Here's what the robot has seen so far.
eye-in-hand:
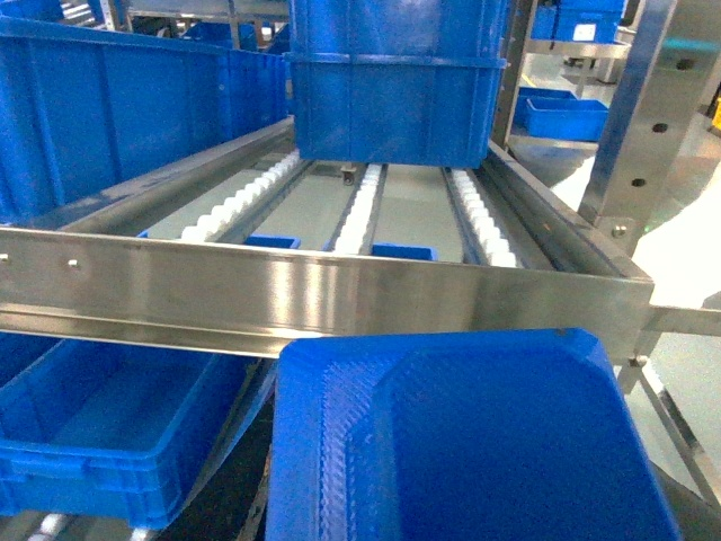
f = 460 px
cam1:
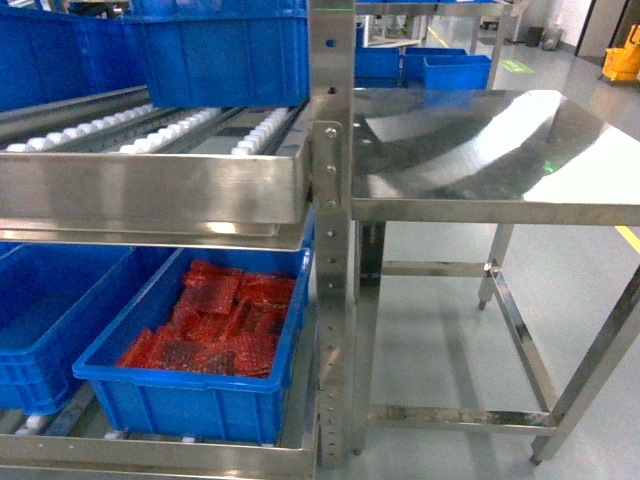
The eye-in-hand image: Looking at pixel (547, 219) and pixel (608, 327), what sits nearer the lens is pixel (608, 327).
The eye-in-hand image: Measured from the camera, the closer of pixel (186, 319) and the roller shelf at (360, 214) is pixel (186, 319).
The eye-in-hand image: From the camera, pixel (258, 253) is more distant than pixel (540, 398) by 27.2 cm.
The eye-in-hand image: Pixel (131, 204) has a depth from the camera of 44.5 cm.
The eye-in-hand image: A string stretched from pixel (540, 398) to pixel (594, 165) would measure 45.4 cm.
